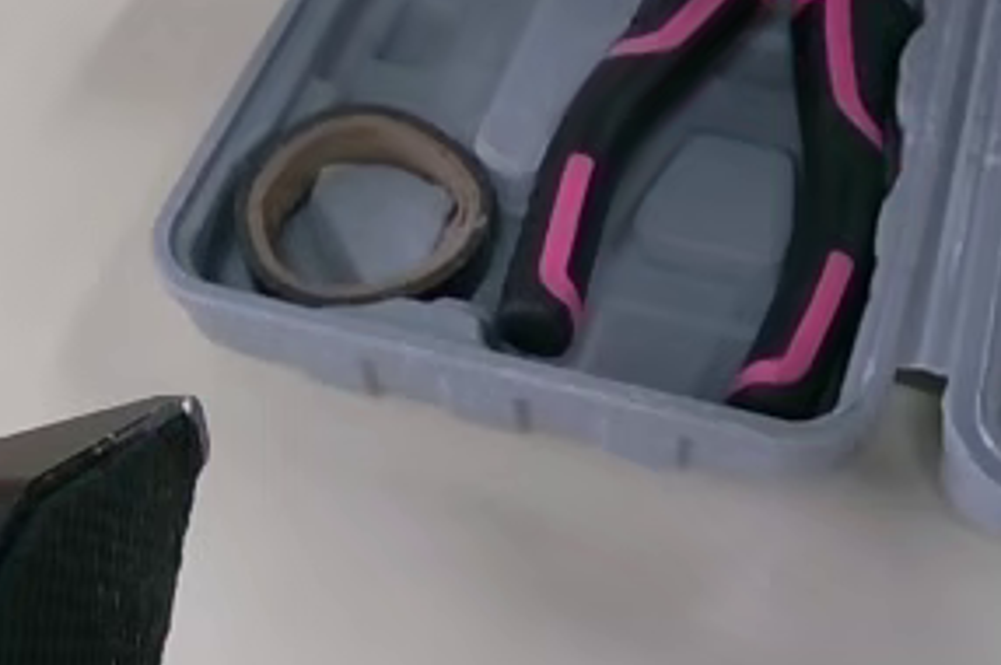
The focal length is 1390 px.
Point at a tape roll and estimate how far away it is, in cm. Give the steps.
Location: (386, 138)
Opposite edges: (239, 208), (495, 208)
Apparent span = 495 − 239 = 256 px
True span ≈ 4.3 cm
Depth = focal length × true span / apparent span = 1390 × 4.3 / 256 = 23.3 cm
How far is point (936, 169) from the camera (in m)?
0.232
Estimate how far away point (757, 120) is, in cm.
25.2
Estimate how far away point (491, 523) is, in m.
0.213
